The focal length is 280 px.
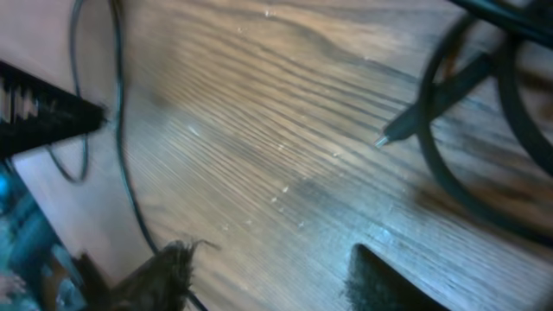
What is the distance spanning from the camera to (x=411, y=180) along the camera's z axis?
106 mm

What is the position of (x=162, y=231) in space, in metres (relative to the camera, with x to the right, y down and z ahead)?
(-0.095, 0.066, 0.239)

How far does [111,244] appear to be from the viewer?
32.9 cm

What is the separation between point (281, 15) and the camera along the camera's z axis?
0.418ft

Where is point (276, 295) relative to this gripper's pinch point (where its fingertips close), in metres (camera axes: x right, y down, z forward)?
(0.001, 0.048, 0.070)

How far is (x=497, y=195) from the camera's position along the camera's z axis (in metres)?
0.090

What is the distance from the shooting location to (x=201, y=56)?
0.166m

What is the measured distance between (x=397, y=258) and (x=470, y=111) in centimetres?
6.4

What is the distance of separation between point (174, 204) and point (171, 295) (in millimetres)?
146

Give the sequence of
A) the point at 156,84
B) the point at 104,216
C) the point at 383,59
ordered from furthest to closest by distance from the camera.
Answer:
the point at 104,216
the point at 156,84
the point at 383,59

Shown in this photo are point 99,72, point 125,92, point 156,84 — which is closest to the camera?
point 156,84

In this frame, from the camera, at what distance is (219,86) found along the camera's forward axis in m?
0.162

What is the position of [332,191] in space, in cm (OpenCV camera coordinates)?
(2.6, 1.7, 12.8)

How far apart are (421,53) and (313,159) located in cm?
6.1

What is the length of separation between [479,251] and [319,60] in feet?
0.306

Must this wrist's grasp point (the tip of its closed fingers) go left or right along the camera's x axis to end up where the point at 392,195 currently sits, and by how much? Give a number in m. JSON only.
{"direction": "right", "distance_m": 0.047}

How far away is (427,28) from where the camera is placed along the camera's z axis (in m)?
0.093

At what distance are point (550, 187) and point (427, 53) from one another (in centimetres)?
5.4

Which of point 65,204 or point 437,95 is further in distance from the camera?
point 65,204

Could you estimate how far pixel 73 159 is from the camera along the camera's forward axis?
356 millimetres

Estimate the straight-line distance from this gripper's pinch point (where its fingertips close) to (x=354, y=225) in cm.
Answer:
4.6

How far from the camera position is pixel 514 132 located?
0.277 feet

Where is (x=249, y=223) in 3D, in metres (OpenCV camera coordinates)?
(-0.015, 0.041, 0.167)

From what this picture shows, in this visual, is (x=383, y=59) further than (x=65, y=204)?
No

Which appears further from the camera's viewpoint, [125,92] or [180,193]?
[125,92]

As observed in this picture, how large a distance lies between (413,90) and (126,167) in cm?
24.9

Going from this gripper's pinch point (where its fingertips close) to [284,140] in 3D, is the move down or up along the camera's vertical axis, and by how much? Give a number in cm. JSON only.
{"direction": "up", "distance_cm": 4.2}
